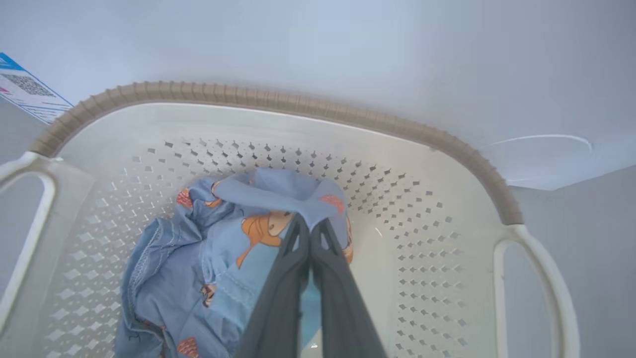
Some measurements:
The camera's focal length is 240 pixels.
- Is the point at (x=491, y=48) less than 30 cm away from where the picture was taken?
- yes
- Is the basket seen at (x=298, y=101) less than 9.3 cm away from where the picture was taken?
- no
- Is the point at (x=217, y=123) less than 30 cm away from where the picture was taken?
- yes
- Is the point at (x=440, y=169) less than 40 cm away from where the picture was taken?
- yes
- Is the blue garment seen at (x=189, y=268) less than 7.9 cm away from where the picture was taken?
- no
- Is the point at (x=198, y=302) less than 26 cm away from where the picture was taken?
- yes
